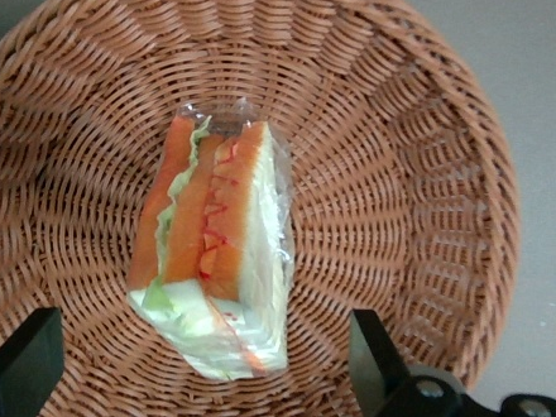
Q1. Would a gripper entering from the right border of the photo reach the basket at (408, 168) sooner than one entering from the left border?
A1. Yes.

Q2. In the picture, is moving to the basket at (408, 168) from the centre a move towards or away from the right edge?
A2. Towards.

